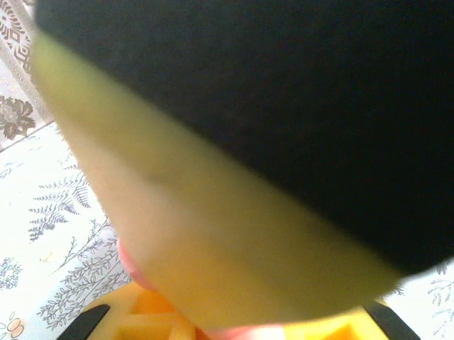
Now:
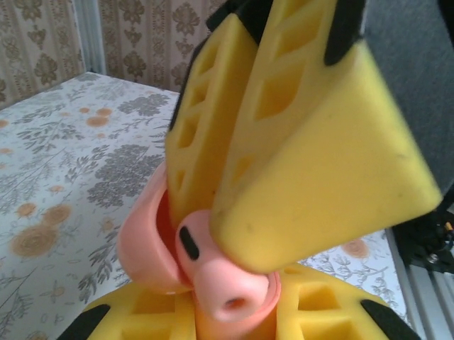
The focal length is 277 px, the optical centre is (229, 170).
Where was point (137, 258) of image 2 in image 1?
moved
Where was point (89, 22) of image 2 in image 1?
out of view
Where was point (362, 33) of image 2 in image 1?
moved
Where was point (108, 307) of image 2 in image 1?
on the gripper
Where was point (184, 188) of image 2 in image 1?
moved
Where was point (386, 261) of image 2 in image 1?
out of view
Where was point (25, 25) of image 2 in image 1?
out of view
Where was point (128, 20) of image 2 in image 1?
out of view
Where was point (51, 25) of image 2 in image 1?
out of view
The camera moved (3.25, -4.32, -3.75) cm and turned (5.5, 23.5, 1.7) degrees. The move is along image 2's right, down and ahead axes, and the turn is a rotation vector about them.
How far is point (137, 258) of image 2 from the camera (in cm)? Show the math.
Same point in image 1: it moved, so can't triangulate
Estimated depth ≈ 5.3 cm
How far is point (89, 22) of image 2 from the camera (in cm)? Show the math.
Same point in image 1: out of view, so can't triangulate
Estimated depth ≈ 69.6 cm
